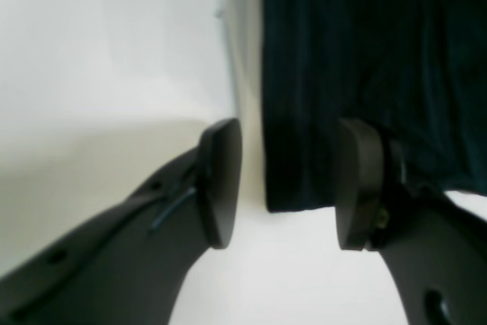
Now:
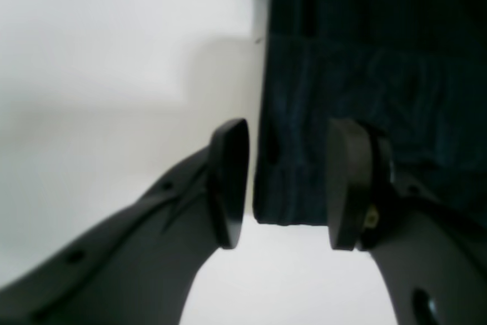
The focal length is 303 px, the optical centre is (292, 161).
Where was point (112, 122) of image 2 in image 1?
[51, 139]
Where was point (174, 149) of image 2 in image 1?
[130, 163]
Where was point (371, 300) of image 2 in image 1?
[394, 319]
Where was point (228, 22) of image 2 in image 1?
out of view
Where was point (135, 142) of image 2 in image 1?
[82, 159]
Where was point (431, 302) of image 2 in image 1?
on the gripper
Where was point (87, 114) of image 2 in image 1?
[20, 133]
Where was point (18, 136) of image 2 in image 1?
out of view
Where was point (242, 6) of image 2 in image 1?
out of view
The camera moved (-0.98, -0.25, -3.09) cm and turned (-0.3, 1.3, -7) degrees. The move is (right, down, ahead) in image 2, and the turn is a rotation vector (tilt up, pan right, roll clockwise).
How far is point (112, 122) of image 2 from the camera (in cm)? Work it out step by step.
In image 1: (51, 139)
Lens distortion: small
Without the rotation = (51, 139) rotated by (0.3, -1.3, 7) degrees = (44, 107)
Parallax in x = 44 - 112 = -68 px
Pixels from centre = 44 - 292 = -248 px
Depth = (focal length · move right - pixels from centre · move ahead) / parallax = (303 · (-0.98) - (-248) · (-3.09)) / (-68) = (-296.94 - 766.32) / (-68) = -1063.26 / (-68) = 15.6 cm
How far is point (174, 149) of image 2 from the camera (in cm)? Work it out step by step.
In image 1: (130, 163)
Lens distortion: small
Without the rotation = (130, 163) rotated by (0.3, -1.3, 7) degrees = (122, 141)
Parallax in x = 122 - 174 = -52 px
Pixels from centre = 122 - 292 = -170 px
Depth = (focal length · move right - pixels from centre · move ahead) / parallax = (303 · (-0.98) - (-170) · (-3.09)) / (-52) = (-296.94 - 525.3) / (-52) = -822.24 / (-52) = 15.8 cm
